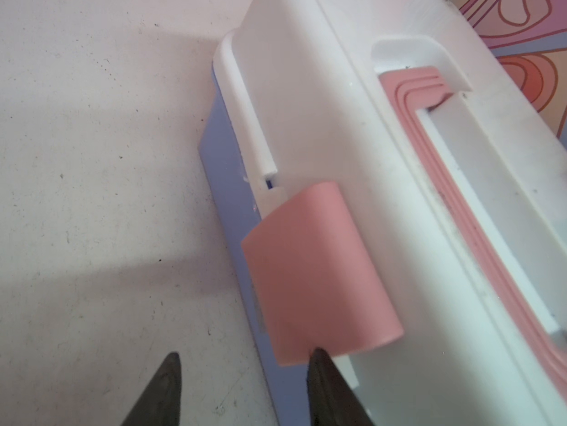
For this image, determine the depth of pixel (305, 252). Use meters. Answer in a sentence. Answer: From the lens, pixel (305, 252) is about 0.099 m away.
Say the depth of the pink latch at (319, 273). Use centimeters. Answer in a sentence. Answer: The z-distance from the camera to the pink latch at (319, 273) is 9.5 cm.
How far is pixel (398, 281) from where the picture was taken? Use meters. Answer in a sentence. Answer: Relative to the camera, pixel (398, 281) sits at a depth of 0.093 m.
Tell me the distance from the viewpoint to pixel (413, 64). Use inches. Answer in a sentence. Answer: The camera sees pixel (413, 64) at a depth of 6.0 in.
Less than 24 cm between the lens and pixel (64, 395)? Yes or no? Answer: Yes
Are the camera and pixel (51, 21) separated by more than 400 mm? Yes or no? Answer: No
